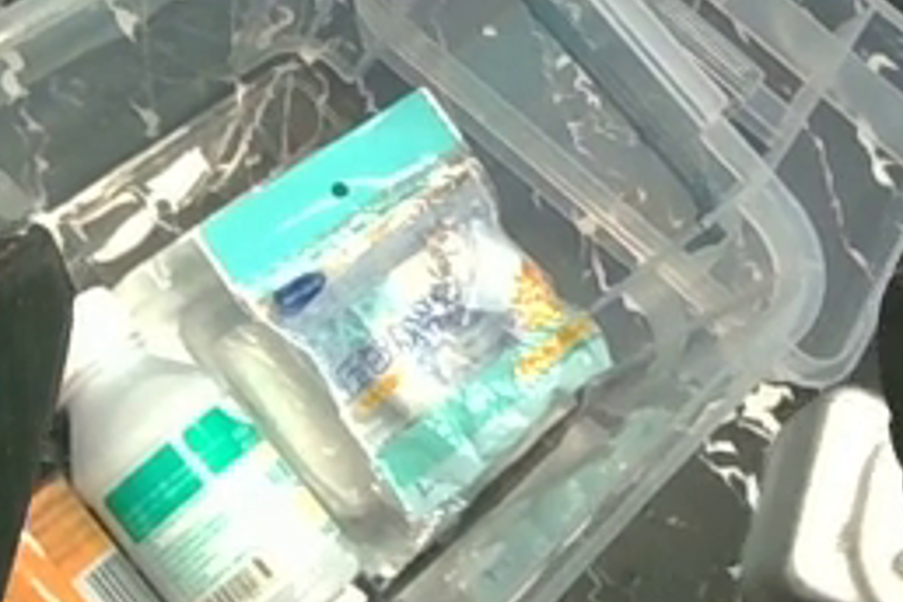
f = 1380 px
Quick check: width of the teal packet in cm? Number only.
6.5
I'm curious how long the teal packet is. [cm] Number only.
9.8
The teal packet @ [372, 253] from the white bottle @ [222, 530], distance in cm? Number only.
8.4
